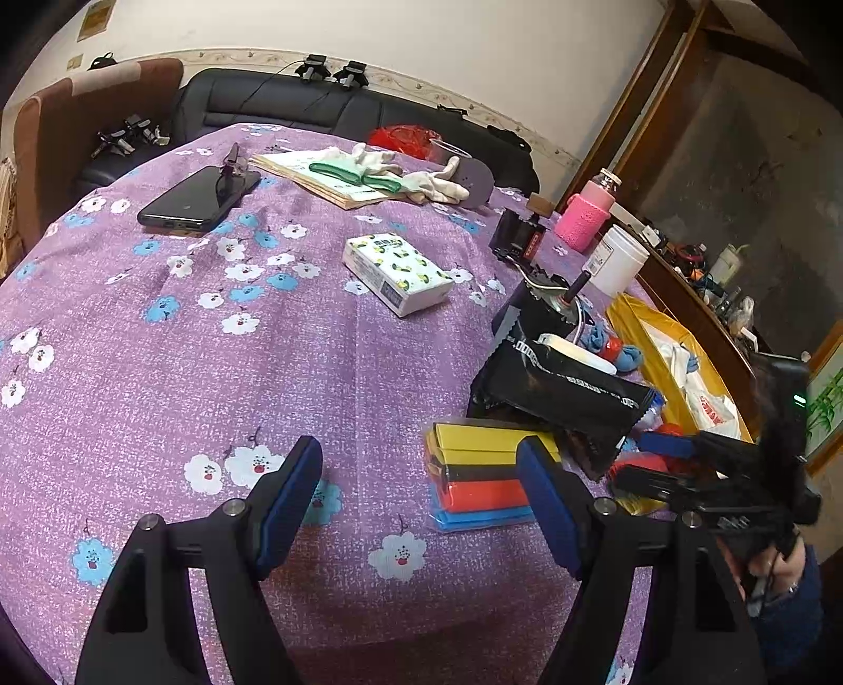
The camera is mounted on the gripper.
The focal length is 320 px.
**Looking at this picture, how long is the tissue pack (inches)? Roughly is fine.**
3 in.

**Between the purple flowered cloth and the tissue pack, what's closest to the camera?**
The purple flowered cloth.

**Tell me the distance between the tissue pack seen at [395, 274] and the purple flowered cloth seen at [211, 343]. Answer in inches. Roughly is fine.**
5 in.

